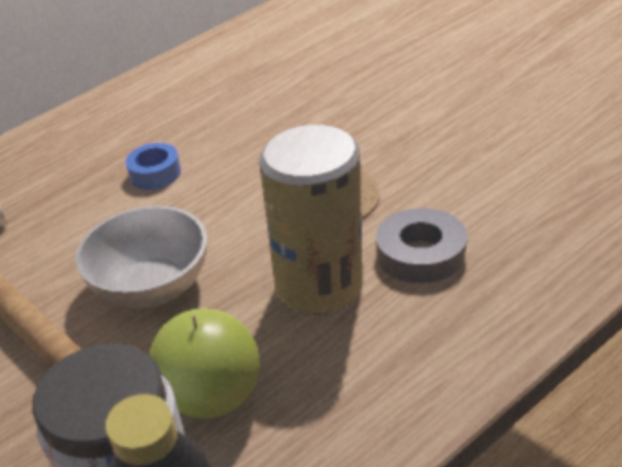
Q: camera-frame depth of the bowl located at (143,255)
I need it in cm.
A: 63.9
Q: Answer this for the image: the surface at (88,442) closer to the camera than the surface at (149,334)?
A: yes
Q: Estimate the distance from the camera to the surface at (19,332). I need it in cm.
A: 56.2
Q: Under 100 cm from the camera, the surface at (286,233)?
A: yes
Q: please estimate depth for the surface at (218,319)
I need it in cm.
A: 49.3
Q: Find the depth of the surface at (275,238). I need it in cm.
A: 54.9
